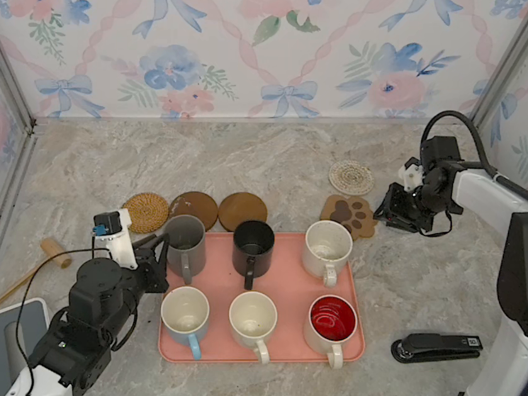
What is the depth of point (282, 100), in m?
1.228
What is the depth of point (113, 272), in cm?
60.9
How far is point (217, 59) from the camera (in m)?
1.127
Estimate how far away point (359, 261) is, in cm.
98.2
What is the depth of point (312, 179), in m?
1.117
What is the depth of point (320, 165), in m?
1.145
